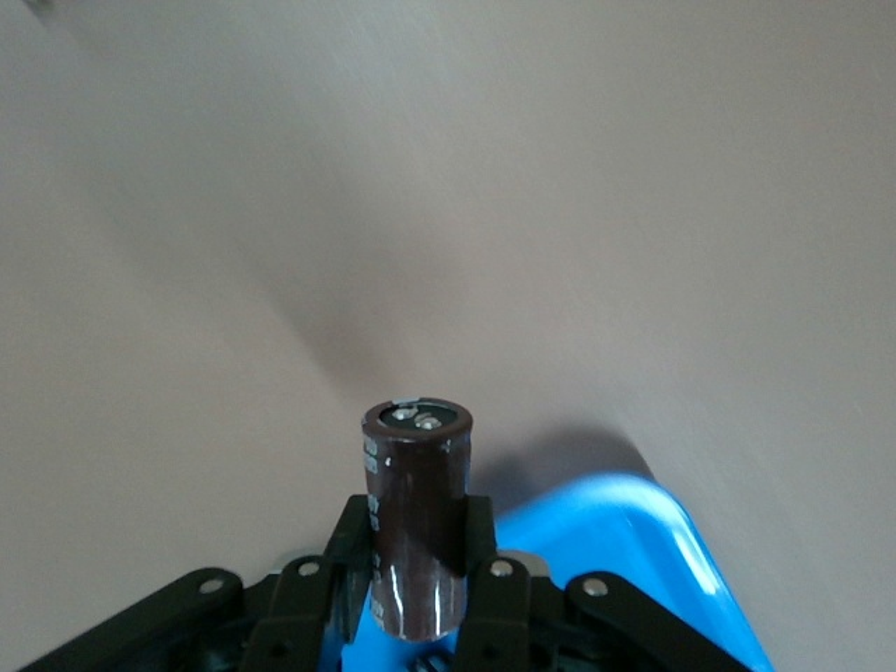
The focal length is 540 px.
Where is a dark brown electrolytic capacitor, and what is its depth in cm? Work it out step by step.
Location: (415, 437)
Edge pixels: (417, 399), (417, 640)
Size in pixels = 640 − 399 = 241 px
True size ≈ 6.5 cm
Distance = focal length × true size ÷ size in pixels = 540 × 6.5 ÷ 241 = 14.6 cm
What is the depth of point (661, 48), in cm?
22.4
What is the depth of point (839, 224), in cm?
23.5
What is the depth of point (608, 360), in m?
0.25
